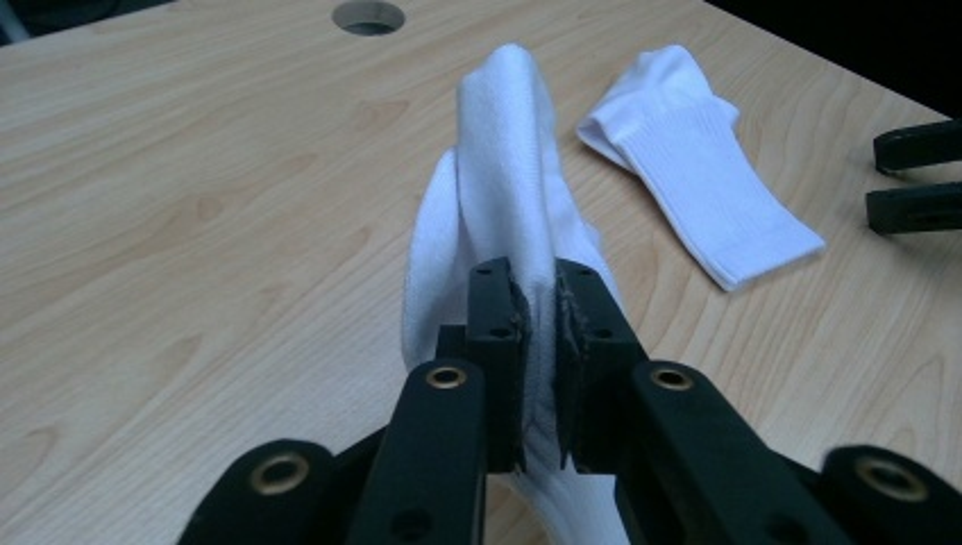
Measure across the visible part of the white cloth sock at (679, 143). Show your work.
Real size ≈ 13.7 cm
Endpoints: (620, 80), (790, 260)
Apparent size = √((790 - 620)² + (260 - 80)²) = 248 px
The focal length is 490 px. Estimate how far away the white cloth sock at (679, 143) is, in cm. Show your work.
Depth = focal length × real size / apparent size = 490 × 13.7 / 248 = 27.1 cm
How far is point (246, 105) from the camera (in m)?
0.273
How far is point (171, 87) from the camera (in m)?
0.275
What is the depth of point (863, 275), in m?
0.250
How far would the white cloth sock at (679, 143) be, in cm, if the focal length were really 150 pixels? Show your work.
Depth = focal length × real size / apparent size = 150 × 13.7 / 248 = 8.3 cm
